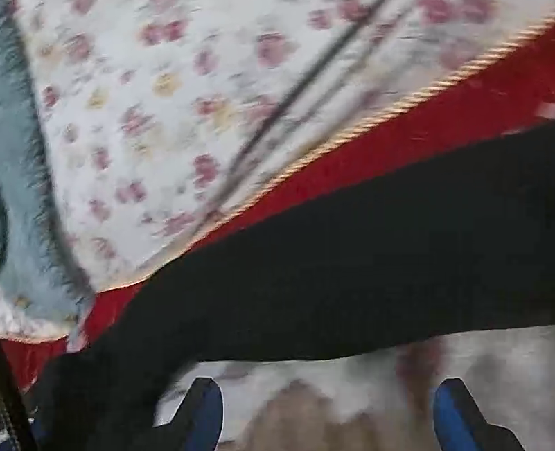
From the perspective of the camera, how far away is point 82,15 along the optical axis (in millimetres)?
368

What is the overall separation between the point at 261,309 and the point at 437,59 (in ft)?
0.673

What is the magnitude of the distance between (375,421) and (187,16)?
33.1cm

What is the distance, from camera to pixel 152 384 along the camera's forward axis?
10.39 inches

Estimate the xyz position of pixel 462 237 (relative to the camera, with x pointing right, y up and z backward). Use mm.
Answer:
(70, -4, -151)

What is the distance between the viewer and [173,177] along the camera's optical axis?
38.4cm

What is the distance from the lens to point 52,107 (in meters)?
0.428

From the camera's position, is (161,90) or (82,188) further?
(82,188)

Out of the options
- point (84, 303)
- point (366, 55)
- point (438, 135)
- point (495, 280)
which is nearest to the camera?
point (495, 280)

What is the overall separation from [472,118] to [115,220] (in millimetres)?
363

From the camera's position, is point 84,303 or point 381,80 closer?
point 381,80

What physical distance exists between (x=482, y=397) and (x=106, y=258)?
0.448 metres

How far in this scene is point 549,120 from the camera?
0.183m

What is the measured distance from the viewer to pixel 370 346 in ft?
0.538

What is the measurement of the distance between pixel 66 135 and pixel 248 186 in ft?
0.767

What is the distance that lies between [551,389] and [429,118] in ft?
0.643

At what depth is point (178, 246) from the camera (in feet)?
1.400

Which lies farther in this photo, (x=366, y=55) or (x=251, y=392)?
(x=366, y=55)

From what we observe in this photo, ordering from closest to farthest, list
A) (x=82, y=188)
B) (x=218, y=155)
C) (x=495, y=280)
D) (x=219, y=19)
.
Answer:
(x=495, y=280) < (x=219, y=19) < (x=218, y=155) < (x=82, y=188)

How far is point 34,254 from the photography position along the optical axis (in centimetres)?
48.3

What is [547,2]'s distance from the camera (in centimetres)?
21.6

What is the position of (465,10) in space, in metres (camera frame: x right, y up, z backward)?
(0.119, 0.148, -0.240)

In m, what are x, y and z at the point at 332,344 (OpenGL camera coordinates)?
(0.023, -0.051, -0.176)
